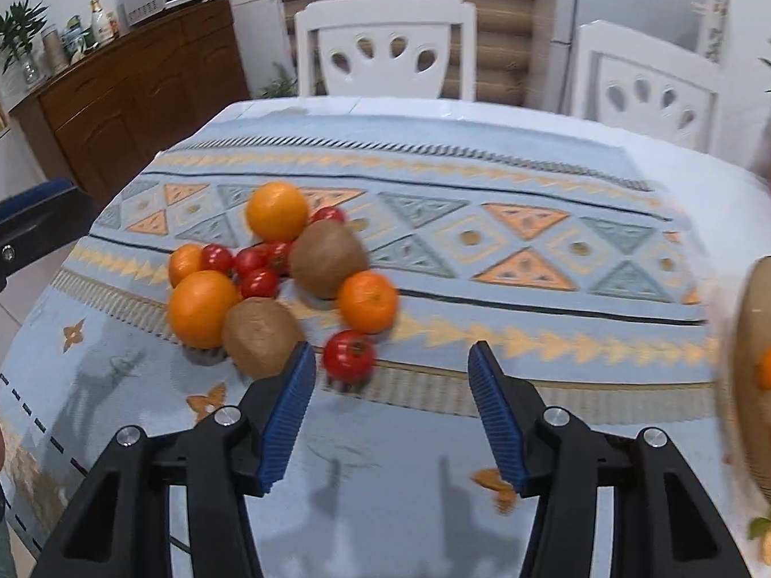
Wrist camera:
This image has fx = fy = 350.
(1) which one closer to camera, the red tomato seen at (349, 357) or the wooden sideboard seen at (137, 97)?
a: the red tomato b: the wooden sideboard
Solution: a
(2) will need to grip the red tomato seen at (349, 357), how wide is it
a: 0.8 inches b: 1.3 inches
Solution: b
